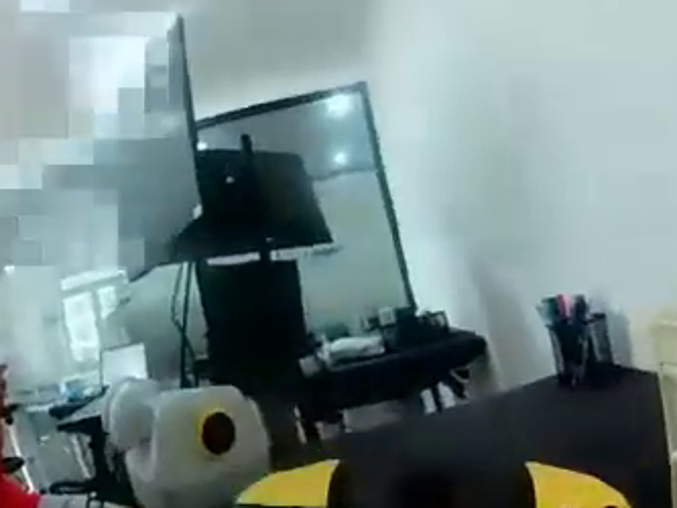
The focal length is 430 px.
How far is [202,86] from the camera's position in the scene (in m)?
2.52

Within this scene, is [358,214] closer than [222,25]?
No

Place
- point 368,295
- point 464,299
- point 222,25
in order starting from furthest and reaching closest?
point 368,295, point 222,25, point 464,299

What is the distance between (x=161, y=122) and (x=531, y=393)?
74.9 cm

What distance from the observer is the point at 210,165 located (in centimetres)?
124.1

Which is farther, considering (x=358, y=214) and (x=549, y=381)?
(x=358, y=214)

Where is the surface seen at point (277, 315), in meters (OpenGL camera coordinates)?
(-0.172, -0.168, -1.179)

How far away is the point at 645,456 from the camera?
275 mm

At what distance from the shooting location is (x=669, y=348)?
0.18 m

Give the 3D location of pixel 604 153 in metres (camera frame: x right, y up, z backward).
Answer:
(0.350, 0.141, -0.488)

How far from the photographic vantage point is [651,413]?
0.35 meters

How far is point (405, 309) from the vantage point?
1461 millimetres

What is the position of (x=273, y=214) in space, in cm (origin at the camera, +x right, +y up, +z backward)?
(-19.3, 11.5, -125.5)

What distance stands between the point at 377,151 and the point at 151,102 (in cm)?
201.2

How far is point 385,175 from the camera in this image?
259.1 centimetres

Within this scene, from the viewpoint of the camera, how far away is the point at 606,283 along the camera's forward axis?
552 mm

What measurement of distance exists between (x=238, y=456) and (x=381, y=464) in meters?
0.32

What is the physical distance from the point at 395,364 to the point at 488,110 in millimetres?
776

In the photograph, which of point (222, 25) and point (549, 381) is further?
point (222, 25)

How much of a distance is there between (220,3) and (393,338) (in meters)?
1.77

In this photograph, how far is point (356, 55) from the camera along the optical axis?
253.3cm

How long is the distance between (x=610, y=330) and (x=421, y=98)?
3.535ft

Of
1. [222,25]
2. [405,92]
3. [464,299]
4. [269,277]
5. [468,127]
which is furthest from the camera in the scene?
[222,25]
